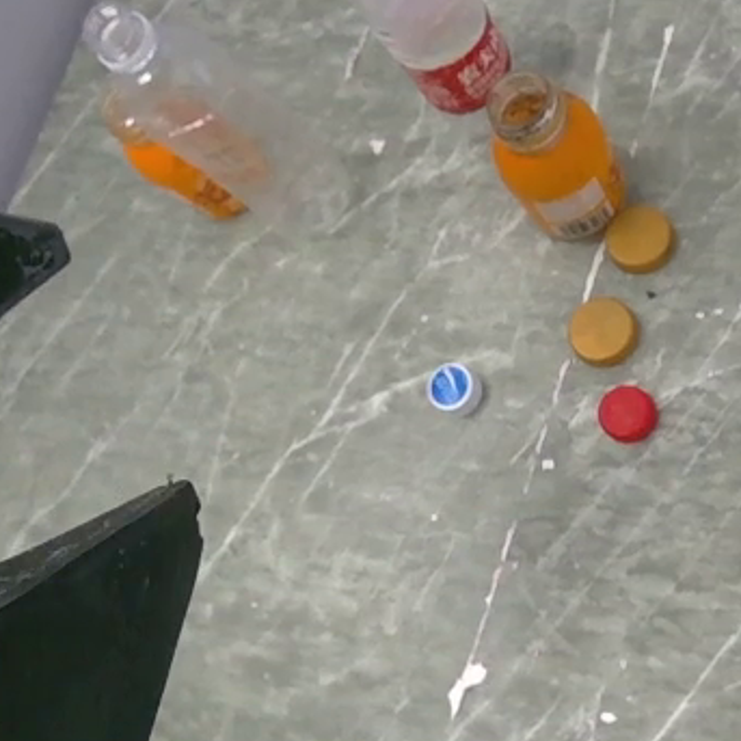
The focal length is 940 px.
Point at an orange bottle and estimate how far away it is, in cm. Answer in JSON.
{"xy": [551, 150], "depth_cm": 49.1}
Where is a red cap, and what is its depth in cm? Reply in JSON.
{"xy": [629, 409], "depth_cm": 52.7}
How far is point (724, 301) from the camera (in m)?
0.535
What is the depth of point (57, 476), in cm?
67.3
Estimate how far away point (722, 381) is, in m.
0.524
